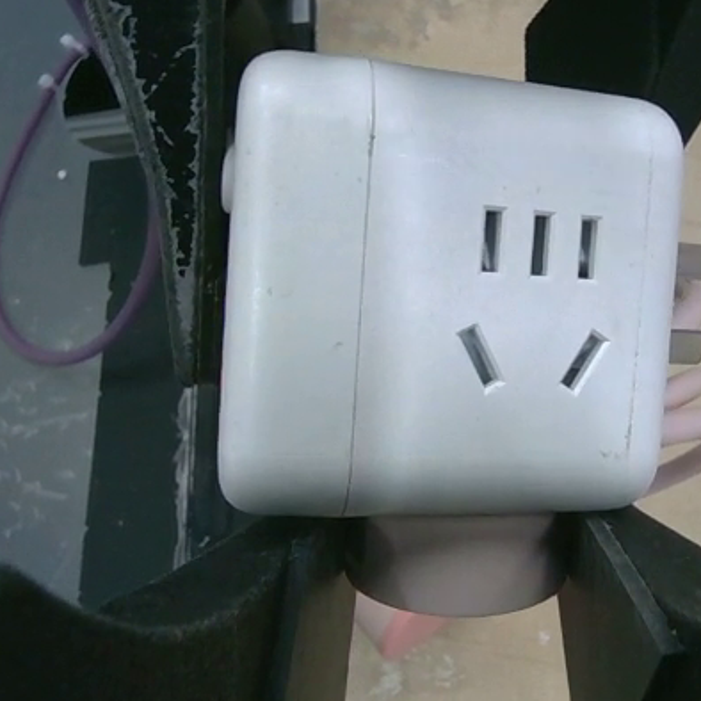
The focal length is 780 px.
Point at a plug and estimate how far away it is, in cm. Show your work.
Position in the image: (456, 201)
Opposite edges: (228, 280), (670, 307)
Apparent span = sqrt((670 - 228)^2 + (307 - 280)^2) = 443 px
Real span: about 5.5 cm
Distance = focal length * real span / apparent span = 780 * 5.5 / 443 = 9.7 cm
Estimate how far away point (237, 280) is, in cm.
8.9
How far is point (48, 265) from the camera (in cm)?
41.6
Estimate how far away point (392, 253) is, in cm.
9.1
